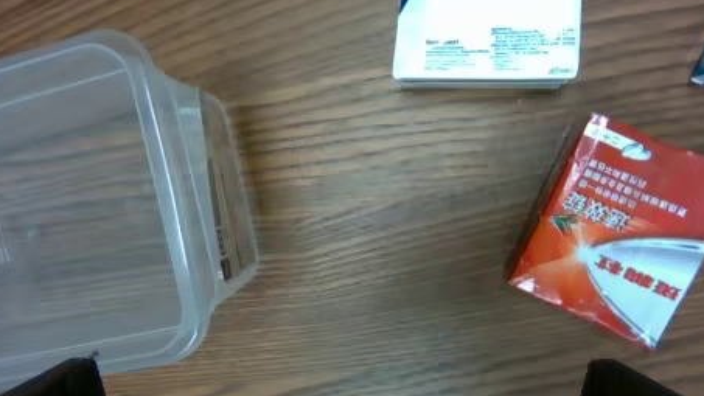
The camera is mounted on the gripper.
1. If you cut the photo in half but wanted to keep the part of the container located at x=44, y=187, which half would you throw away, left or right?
right
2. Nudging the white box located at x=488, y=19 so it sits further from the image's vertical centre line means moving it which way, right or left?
right
